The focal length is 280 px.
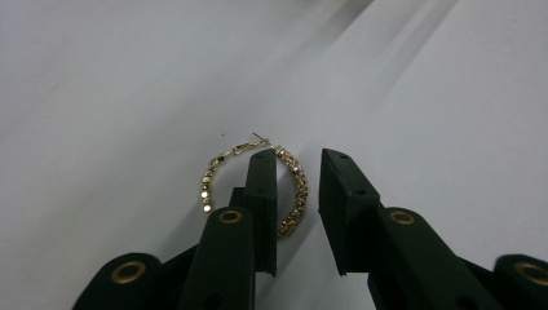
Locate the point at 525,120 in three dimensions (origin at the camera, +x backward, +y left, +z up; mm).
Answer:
(-143, -129, 18)

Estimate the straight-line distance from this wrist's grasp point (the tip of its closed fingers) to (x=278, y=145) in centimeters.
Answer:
2.4

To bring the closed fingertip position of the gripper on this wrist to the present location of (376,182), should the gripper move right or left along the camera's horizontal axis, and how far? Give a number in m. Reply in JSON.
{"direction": "right", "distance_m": 0.038}

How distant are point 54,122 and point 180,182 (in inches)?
2.70

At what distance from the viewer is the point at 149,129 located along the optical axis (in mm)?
133

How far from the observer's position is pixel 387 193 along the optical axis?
0.418 feet

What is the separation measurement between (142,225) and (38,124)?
0.07m

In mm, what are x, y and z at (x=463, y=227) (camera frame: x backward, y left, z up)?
(-123, -84, -32)

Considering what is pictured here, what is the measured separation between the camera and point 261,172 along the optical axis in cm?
8.7

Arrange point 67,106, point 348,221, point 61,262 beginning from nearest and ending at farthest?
1. point 348,221
2. point 61,262
3. point 67,106

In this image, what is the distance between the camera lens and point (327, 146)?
134 millimetres

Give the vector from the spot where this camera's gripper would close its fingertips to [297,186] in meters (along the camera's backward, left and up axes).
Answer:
(-0.012, -0.001, -0.007)

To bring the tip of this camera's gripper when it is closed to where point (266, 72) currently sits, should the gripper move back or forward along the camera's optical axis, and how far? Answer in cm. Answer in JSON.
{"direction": "forward", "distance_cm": 3.2}

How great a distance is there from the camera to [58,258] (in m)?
0.11

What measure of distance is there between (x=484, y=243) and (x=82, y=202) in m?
0.18

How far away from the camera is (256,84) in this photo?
14.3 centimetres

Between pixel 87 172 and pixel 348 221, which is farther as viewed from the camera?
pixel 87 172

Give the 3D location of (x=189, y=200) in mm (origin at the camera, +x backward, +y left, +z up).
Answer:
(-123, 37, -20)

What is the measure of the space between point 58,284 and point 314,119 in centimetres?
12.9

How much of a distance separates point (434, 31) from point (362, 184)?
5.26 inches

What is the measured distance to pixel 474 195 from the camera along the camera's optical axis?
12.8 centimetres

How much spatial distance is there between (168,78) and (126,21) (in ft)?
0.15

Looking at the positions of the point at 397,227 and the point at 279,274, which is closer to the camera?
the point at 397,227

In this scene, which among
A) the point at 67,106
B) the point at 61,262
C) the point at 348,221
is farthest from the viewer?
the point at 67,106

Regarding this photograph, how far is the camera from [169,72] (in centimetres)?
14.3

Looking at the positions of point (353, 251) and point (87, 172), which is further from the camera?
point (87, 172)

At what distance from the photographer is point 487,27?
0.16 m
